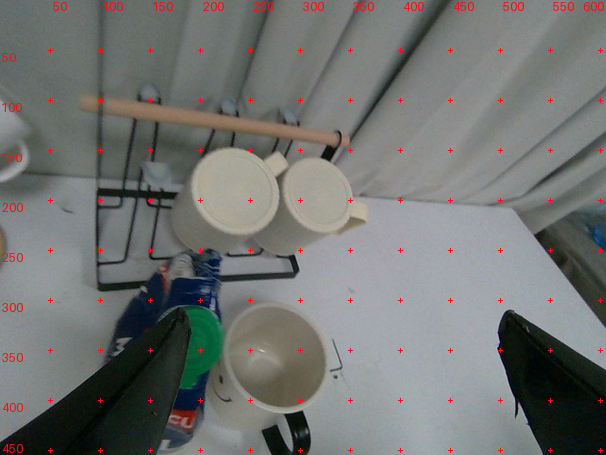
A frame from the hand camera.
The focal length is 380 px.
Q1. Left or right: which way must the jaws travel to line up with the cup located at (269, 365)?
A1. That's left.

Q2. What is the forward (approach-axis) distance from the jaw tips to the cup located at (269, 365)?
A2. 7.4 in more.

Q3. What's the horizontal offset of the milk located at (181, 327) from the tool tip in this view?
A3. Roughly 1.5 in to the left for the milk located at (181, 327).

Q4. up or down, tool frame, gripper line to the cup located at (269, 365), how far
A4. Approximately 9.4 in down.

